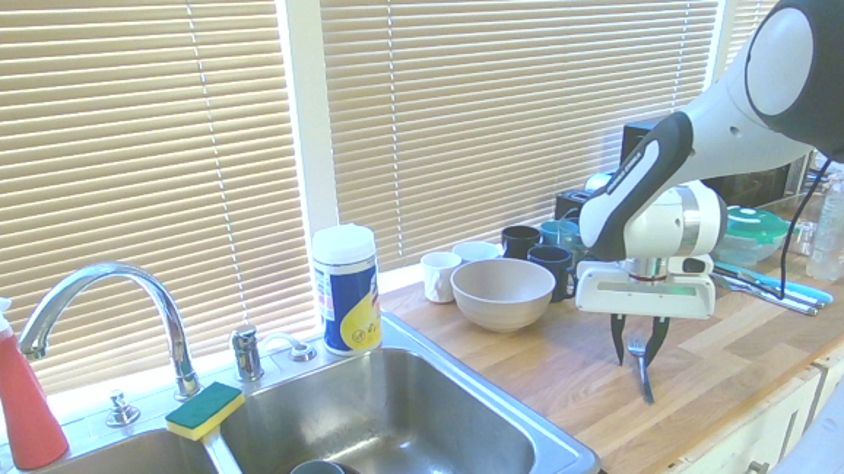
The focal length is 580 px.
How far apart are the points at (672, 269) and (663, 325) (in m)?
0.11
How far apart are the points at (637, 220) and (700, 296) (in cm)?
23.3
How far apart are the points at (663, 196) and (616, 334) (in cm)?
27.7
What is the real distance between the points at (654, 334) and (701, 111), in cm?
44.2
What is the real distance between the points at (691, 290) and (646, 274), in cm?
8.2
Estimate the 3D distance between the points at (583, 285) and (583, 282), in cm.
0.5
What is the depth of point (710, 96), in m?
0.56
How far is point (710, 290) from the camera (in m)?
0.85
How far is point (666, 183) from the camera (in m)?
0.62
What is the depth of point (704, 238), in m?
0.72
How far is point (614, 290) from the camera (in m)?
0.89
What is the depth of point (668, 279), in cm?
86.2
